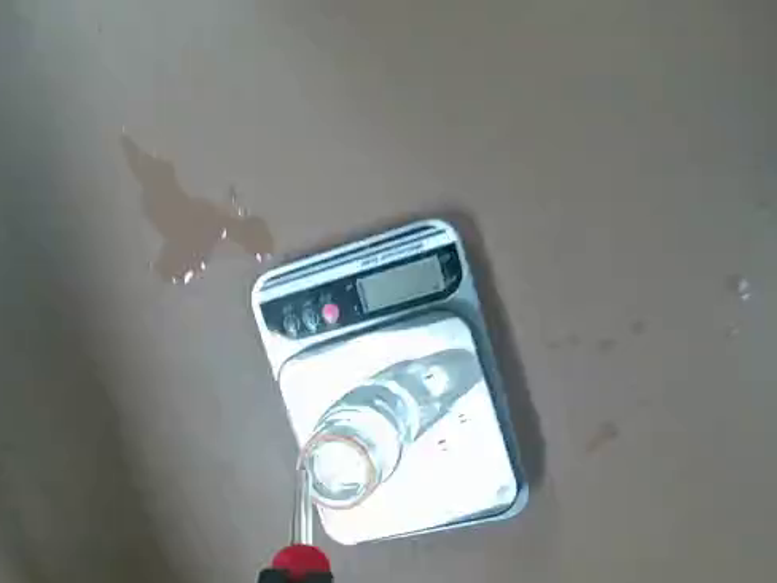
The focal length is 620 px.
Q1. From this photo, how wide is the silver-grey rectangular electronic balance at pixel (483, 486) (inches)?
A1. around 5.6 in

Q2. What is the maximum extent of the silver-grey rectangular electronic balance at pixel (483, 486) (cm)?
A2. around 20.5 cm

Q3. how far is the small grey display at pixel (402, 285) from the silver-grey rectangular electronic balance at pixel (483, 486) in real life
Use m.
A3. around 0.142 m

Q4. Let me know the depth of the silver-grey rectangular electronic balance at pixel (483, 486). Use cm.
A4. around 40.5 cm

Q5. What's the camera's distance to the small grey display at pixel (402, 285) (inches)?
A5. around 15.7 in

